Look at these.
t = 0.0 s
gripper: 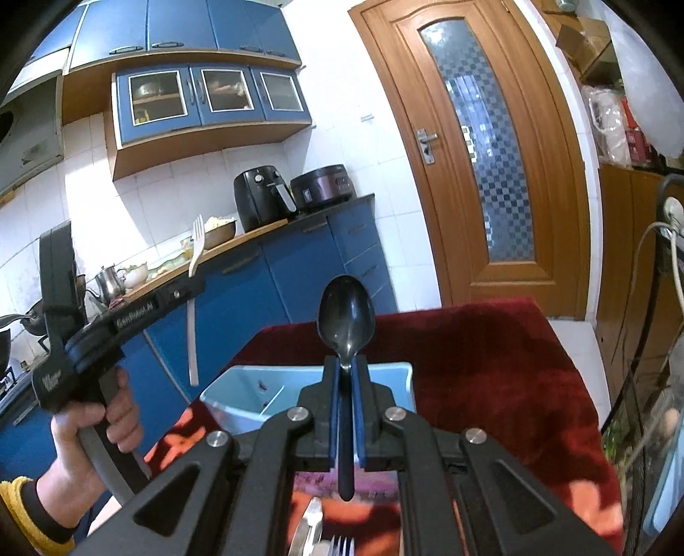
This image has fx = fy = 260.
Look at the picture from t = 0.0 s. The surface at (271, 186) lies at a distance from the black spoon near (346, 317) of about 108.4 cm.
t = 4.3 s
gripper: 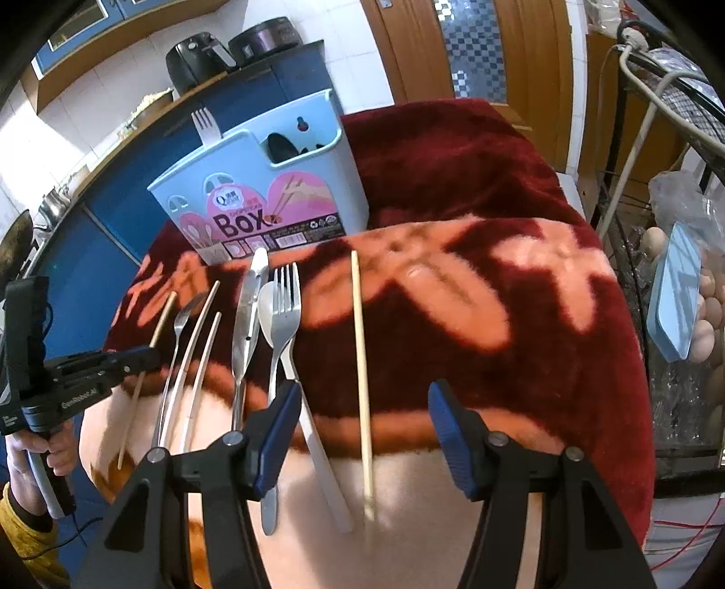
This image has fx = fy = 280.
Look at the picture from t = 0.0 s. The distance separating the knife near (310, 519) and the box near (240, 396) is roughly 15.0 cm.
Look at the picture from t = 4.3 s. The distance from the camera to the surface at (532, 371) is 12.2 cm.
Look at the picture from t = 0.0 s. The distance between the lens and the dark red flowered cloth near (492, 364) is 27.3 cm.
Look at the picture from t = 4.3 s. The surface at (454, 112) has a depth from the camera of 29.2 cm.
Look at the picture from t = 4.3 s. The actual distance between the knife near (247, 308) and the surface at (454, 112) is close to 35.8 cm.
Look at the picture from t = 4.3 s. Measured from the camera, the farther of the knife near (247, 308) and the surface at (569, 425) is the knife near (247, 308).
